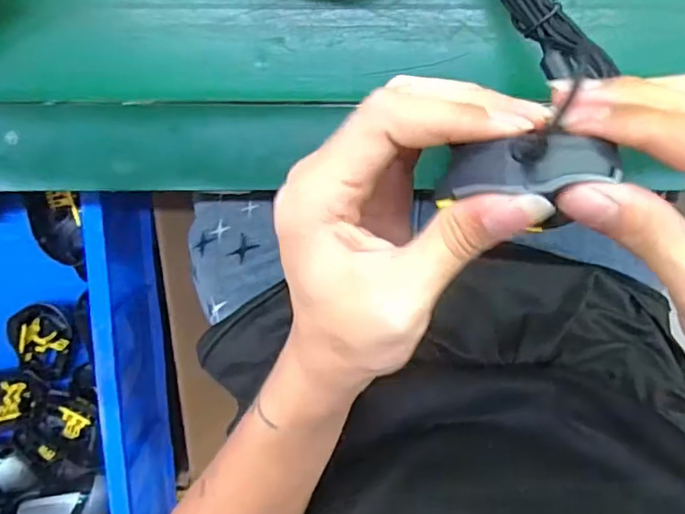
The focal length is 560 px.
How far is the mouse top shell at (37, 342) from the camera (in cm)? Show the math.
Opposite edges: (45, 303), (45, 380)
True span ~ 9.5 cm
Span in pixels = 380 - 303 = 77 px
Depth = focal length * true span / span in pixels = 560 * 9.5 / 77 = 69.1 cm
